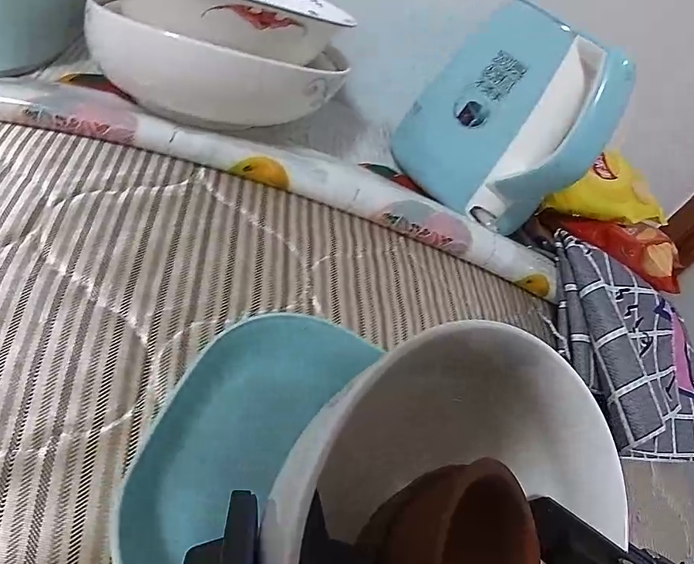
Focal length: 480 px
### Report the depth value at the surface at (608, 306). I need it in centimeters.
~35.4cm

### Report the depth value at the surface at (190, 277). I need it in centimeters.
~23.3cm

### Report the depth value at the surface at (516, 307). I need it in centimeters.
~38.5cm

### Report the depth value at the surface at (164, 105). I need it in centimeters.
~26.7cm

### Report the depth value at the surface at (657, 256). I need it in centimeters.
~43.4cm

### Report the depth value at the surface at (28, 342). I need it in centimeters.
~16.7cm

